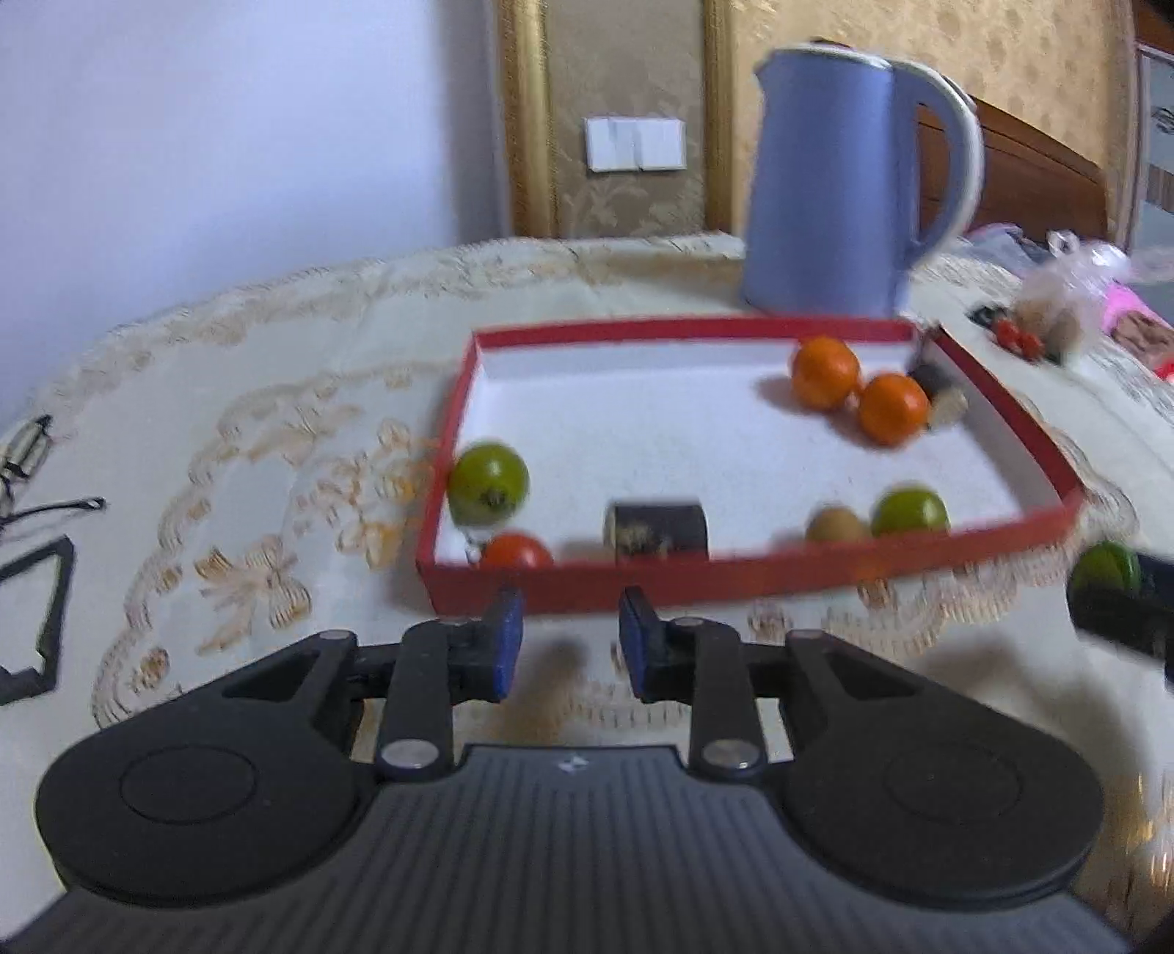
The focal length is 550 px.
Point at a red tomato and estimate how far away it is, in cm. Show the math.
Position in the image: (516, 552)
Edge pixels: (482, 551), (548, 551)
Apparent size = 548 − 482 = 66 px
Physical size ≈ 2.4 cm
Depth = focal length × physical size ÷ apparent size = 550 × 2.4 ÷ 66 = 20.0 cm
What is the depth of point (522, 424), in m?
0.297
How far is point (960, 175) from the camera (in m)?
0.280
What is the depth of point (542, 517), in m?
0.239
